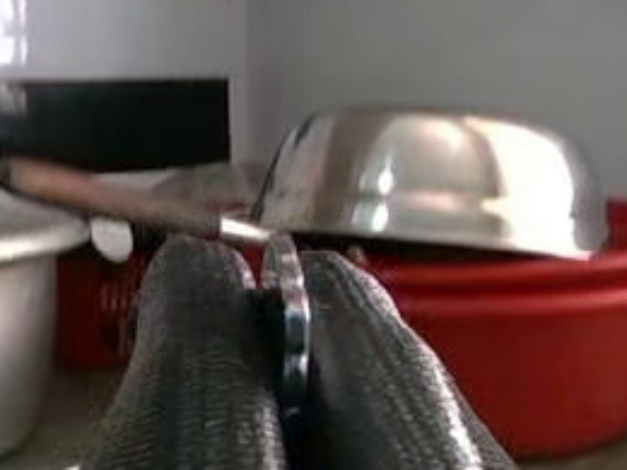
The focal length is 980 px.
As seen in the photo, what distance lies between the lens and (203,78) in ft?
3.210

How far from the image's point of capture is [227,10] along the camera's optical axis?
0.988m

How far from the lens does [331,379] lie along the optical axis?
74mm

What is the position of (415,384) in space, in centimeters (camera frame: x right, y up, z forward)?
(0.7, -1.1, 7.3)

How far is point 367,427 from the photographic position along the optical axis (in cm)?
6.9

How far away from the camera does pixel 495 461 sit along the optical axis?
0.069 m

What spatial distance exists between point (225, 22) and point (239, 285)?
3.061ft

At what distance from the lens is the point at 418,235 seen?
503mm

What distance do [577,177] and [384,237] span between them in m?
0.116

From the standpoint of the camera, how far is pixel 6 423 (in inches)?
19.51

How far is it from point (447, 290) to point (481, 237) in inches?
1.48

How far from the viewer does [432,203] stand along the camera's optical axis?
1.716 feet

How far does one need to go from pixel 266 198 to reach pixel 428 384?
1.689ft

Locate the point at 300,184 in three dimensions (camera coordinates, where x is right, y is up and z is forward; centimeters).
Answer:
(-0.8, 2.9, 56.7)

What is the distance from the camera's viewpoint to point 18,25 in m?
0.856

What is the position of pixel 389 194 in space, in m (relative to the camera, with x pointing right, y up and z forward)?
(0.039, 0.022, 0.532)
